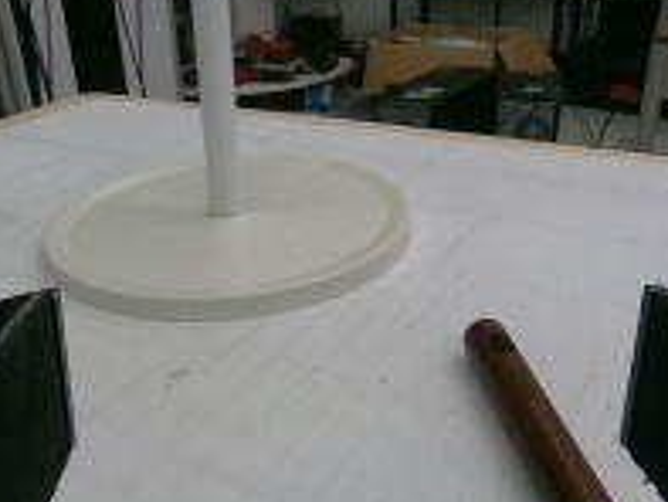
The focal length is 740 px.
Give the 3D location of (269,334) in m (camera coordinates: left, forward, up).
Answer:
(0.028, 0.318, -0.036)

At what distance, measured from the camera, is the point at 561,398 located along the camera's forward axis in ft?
0.882

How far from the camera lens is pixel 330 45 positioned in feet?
11.454

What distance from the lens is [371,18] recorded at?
3638 millimetres

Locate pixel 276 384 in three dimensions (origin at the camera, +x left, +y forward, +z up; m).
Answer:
(0.023, 0.284, -0.052)

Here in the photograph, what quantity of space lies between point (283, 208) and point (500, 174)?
0.143m

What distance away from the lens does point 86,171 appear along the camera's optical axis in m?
0.533

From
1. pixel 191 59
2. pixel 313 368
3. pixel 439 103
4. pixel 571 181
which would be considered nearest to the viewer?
pixel 313 368

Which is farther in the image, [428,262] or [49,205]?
[49,205]

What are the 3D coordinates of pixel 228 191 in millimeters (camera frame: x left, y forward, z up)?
(59, 411, 33)

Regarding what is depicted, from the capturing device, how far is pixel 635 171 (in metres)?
0.460

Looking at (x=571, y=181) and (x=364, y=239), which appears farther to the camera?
(x=571, y=181)

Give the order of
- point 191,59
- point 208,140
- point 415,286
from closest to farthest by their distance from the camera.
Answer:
point 415,286, point 208,140, point 191,59

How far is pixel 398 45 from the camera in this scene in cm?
286.9

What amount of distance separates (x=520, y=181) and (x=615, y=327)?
0.545 feet

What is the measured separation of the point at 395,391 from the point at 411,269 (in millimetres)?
100

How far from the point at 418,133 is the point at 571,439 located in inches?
13.59

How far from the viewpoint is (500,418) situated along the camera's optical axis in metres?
0.259

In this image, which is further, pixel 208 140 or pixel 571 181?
pixel 571 181

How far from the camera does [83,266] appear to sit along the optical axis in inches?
14.36

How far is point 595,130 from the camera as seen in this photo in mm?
2612

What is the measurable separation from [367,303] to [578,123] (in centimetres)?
252.1

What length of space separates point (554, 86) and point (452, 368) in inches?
68.97
